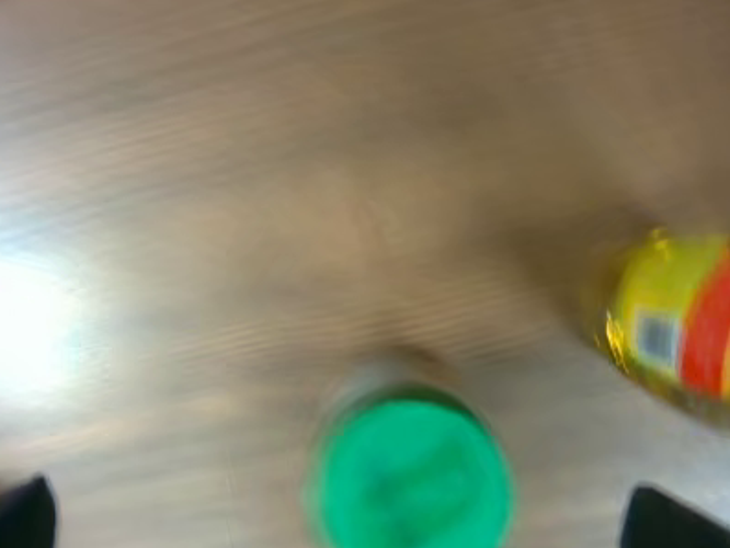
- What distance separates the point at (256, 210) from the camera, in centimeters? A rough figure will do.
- I'd estimate 27 cm.
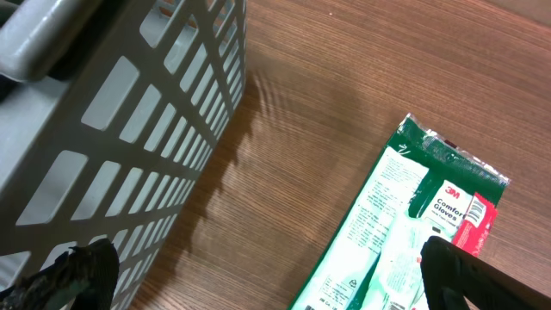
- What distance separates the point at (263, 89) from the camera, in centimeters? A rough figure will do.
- I'd estimate 35 cm.
